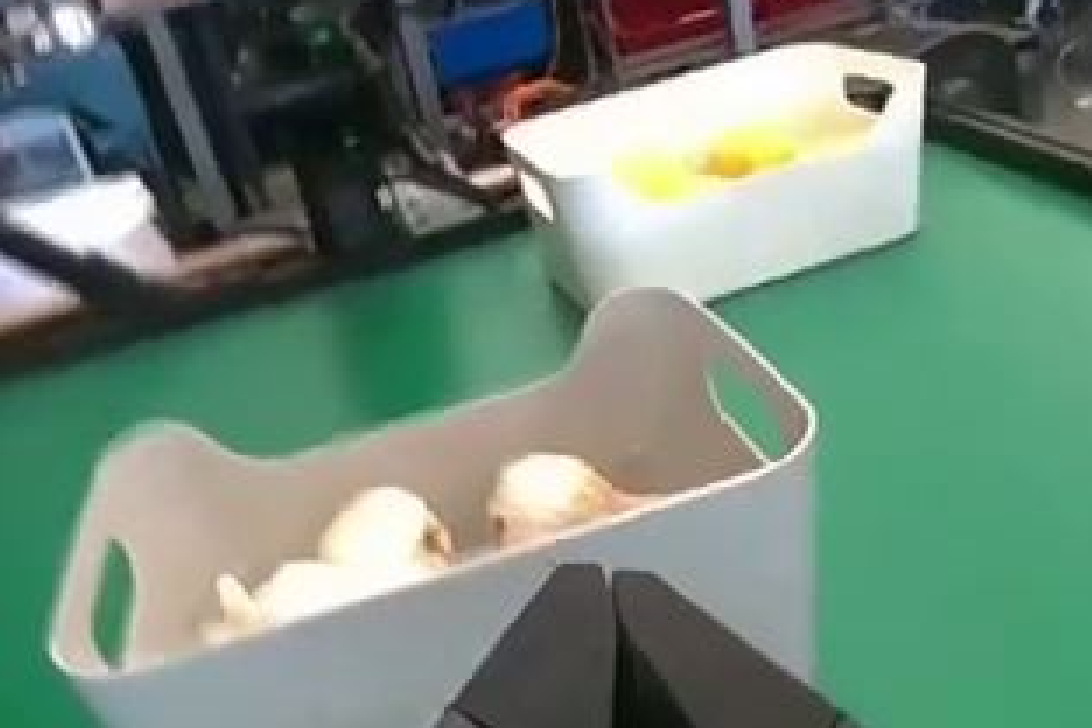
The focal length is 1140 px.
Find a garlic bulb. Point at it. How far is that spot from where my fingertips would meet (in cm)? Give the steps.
Where the fingertips would meet: at (614, 615), depth ≈ 10.9 cm
Garlic bulb: at (551, 495), depth ≈ 35.6 cm
Ahead = object depth − fingertip depth = 35.6 − 10.9 = 24.7 cm
Right of the fingertips ≈ 0.4 cm
Down from the fingertips ≈ 0.4 cm
Total distance = √(ahead² + right² + down²) = √(24.7² + 0.4² + 0.4²) = 24.7 cm
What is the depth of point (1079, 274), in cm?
50.0
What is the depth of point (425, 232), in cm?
73.2
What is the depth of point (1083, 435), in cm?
39.1
